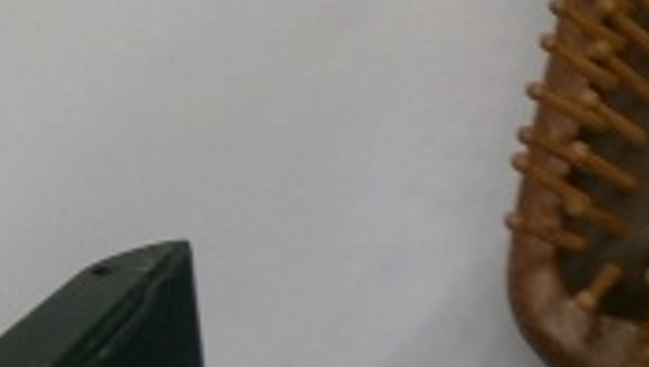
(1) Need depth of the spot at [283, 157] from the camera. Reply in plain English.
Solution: The range from the camera to the spot at [283, 157] is 0.17 m.
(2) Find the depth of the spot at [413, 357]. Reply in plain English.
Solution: The distance between the lens and the spot at [413, 357] is 0.14 m.
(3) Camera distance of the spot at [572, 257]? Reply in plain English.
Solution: Seen from the camera, the spot at [572, 257] lies at a depth of 0.13 m.
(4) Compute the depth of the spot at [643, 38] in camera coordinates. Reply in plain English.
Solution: In camera coordinates, the spot at [643, 38] has a depth of 0.12 m.
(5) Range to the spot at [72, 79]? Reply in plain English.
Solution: The camera sees the spot at [72, 79] at a depth of 0.19 m.
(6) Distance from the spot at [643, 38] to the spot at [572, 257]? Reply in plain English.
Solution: The actual distance between the spot at [572, 257] and the spot at [643, 38] is close to 0.04 m.
